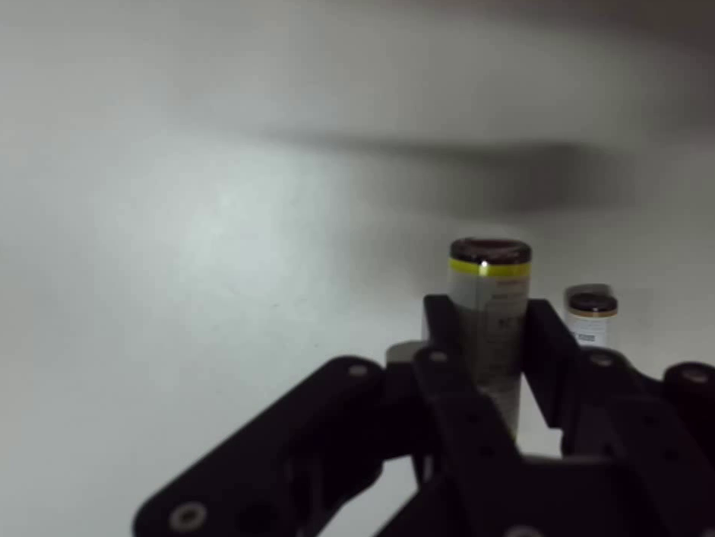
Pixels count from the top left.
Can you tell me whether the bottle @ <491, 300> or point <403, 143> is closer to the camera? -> bottle @ <491, 300>
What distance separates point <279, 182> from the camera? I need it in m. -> 0.282
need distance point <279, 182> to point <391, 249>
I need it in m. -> 0.066
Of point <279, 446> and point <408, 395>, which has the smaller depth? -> point <279, 446>
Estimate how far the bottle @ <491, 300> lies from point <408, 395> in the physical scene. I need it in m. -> 0.051
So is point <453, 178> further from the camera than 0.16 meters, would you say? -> Yes.
